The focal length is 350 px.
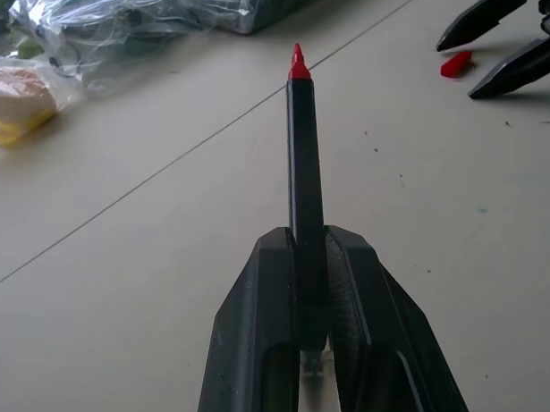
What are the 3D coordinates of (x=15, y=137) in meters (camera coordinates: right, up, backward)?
(-0.243, 0.065, -0.326)

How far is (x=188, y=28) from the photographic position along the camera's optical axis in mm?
400

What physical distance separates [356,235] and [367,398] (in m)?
0.04

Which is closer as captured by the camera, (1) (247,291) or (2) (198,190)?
(1) (247,291)

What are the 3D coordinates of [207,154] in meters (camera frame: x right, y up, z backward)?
(-0.047, 0.036, -0.248)

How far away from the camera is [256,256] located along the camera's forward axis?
7.6 cm

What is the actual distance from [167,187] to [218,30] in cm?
25.2

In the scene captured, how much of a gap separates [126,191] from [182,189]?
42 millimetres

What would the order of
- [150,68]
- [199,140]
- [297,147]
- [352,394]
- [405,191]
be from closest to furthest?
[352,394] → [297,147] → [405,191] → [199,140] → [150,68]

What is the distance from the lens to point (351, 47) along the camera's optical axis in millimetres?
312

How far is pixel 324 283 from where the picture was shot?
0.09 m

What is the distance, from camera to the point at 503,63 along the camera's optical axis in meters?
0.23

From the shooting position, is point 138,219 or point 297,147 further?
point 138,219

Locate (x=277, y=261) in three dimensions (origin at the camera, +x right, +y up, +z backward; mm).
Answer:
(1, -12, -73)

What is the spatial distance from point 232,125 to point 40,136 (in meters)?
0.20

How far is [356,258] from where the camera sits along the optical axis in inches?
2.87

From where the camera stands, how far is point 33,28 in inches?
14.36

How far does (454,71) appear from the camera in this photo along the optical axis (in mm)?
259

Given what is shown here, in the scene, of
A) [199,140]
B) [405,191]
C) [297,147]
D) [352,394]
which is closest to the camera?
[352,394]

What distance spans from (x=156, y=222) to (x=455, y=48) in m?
0.27

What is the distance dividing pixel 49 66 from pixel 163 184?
0.752ft

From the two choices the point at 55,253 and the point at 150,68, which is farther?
the point at 150,68

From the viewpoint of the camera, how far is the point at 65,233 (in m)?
0.22
